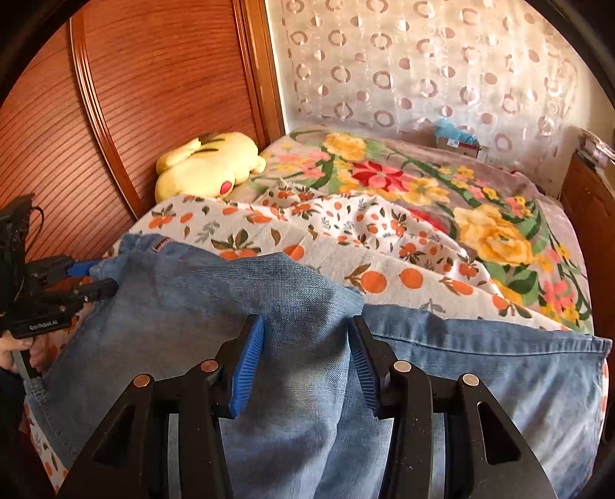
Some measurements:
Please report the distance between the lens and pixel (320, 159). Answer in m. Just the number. 0.848
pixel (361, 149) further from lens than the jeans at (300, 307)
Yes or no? Yes.
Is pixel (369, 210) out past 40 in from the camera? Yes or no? No.
